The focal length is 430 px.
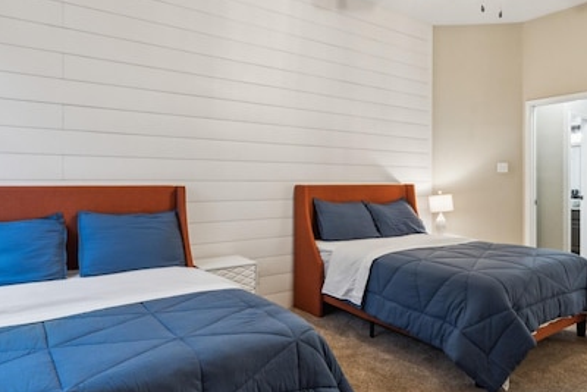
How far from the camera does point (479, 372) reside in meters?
2.28

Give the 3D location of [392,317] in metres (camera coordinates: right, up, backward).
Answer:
(0.67, -0.82, -2.84)

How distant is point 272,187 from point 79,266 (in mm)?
1682

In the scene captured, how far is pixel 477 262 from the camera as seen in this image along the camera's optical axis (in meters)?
2.79

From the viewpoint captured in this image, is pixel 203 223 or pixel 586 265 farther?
pixel 203 223

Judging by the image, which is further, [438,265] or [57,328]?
[438,265]

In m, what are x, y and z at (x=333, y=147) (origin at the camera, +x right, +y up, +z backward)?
(0.43, 0.50, -4.30)

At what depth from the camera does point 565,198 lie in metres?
5.24

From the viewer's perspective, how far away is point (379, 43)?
4.58m

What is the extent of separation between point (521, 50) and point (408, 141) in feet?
5.82

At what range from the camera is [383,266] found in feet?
9.86

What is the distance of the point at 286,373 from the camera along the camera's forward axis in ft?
5.36

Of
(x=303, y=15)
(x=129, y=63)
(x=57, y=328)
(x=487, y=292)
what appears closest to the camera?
(x=57, y=328)

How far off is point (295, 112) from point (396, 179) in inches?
60.1

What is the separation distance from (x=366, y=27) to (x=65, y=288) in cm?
369

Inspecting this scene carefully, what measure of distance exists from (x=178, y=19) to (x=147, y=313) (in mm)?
2427

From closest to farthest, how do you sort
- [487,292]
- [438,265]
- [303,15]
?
[487,292]
[438,265]
[303,15]

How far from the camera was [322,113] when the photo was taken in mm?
4202

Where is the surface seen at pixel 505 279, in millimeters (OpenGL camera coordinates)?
(1260, -495, -2422)

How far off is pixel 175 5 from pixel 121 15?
16.8 inches

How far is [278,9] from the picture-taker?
3.88 m

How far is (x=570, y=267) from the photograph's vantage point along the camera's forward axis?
2761mm

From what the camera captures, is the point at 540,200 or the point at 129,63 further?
the point at 540,200
